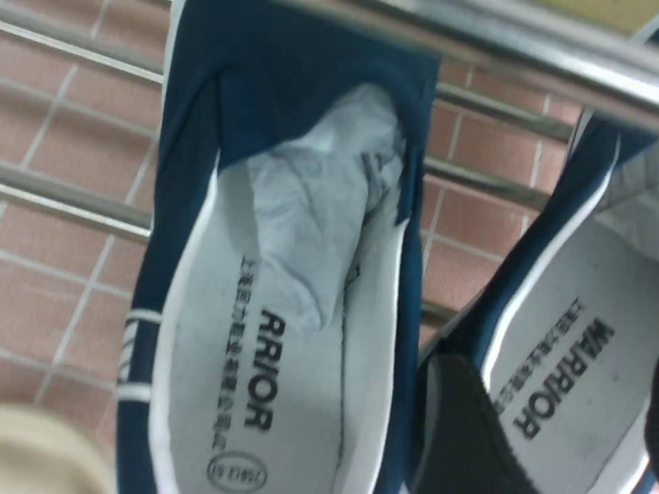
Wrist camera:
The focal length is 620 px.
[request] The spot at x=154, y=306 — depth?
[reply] about 145mm
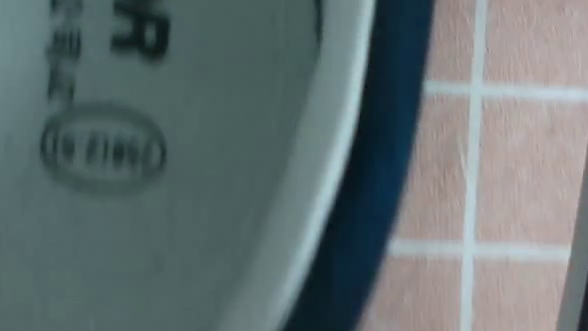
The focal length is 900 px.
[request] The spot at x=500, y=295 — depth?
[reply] about 229mm
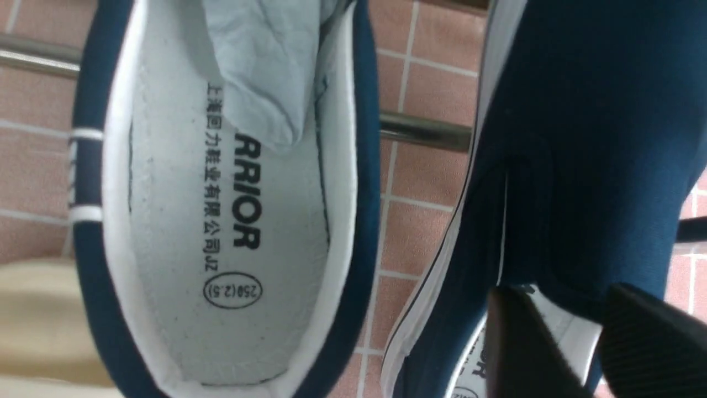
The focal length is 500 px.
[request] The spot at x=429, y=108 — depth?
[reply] about 274mm
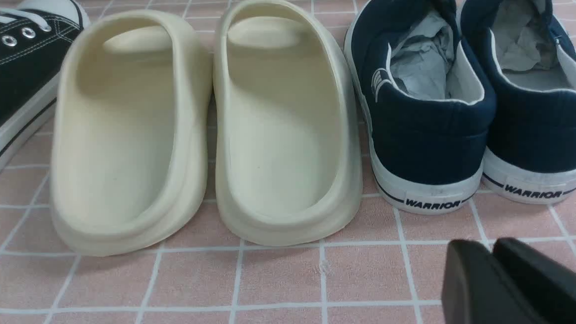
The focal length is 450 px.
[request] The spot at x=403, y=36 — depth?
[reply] about 331mm
